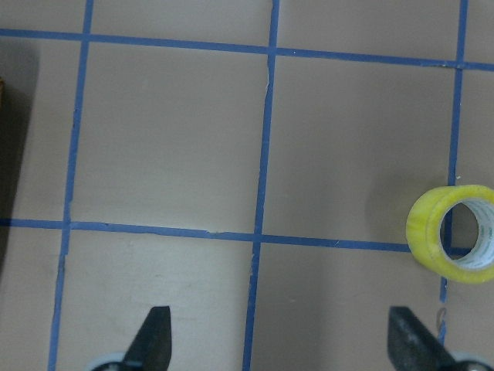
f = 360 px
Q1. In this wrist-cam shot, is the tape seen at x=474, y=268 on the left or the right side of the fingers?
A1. Right

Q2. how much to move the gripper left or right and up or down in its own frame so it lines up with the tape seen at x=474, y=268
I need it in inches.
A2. Right by 9.6 inches, then down by 2.5 inches

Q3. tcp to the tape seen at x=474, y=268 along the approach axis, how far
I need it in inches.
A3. 9.7 inches

